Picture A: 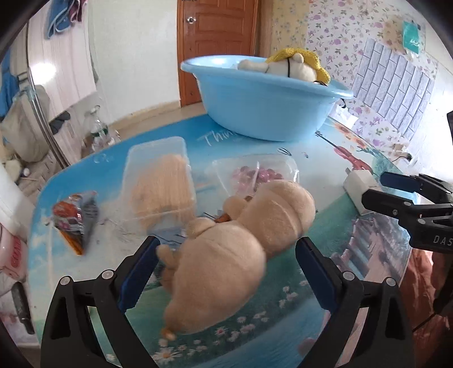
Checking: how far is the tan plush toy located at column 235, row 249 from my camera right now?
0.079 meters
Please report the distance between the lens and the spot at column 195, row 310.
0.065 meters
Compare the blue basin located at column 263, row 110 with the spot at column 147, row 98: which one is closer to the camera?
the blue basin located at column 263, row 110
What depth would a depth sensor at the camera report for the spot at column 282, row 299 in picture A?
0.096 meters
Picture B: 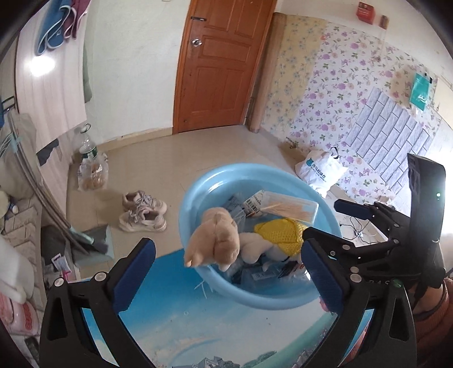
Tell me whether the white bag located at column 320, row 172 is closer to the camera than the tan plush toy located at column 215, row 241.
no
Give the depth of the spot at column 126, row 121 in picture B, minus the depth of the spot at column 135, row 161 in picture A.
1.034 meters
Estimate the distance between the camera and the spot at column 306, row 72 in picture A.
0.161 meters
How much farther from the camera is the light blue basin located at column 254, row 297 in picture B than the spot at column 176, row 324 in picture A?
0.089 meters
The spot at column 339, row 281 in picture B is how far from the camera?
0.060 meters
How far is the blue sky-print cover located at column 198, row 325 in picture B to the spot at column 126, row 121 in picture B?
1.467 meters
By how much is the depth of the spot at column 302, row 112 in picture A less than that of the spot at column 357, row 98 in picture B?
0.770 meters
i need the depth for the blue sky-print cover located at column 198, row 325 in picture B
0.187 meters
